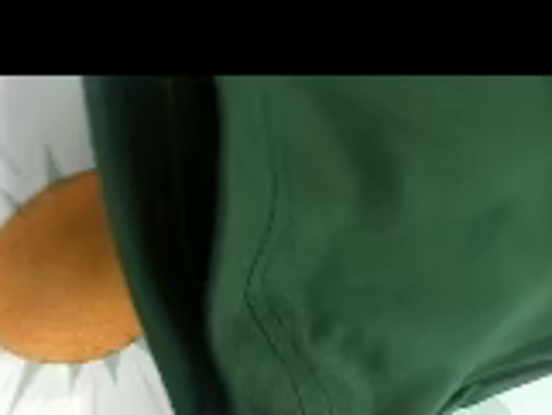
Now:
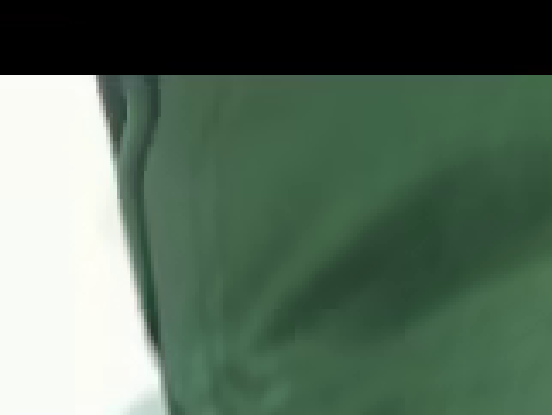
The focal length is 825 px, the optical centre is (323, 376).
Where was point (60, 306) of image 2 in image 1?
out of view
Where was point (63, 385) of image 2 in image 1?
out of view
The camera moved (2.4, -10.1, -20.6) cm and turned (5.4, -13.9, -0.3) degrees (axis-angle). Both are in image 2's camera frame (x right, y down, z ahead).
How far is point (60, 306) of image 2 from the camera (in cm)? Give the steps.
Match in image 1: out of view, so can't triangulate
Depth: about 22.5 cm
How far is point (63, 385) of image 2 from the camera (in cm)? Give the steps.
Match in image 1: out of view, so can't triangulate
Depth: about 24.2 cm
